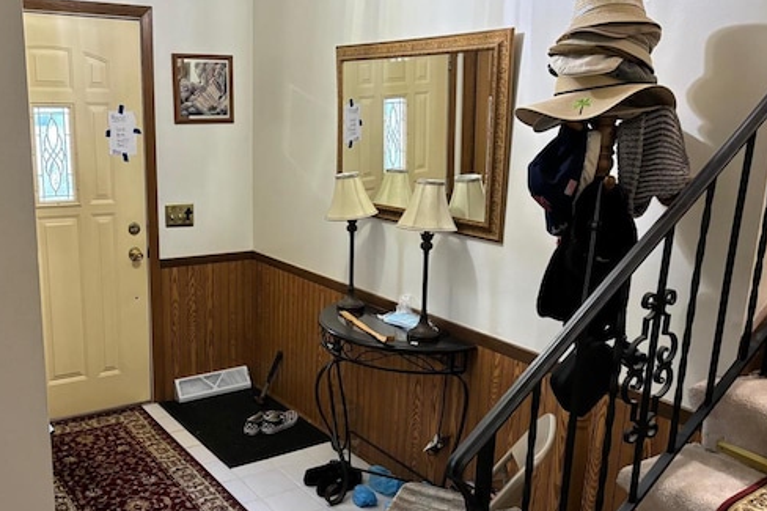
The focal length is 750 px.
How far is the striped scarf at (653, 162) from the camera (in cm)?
192.9
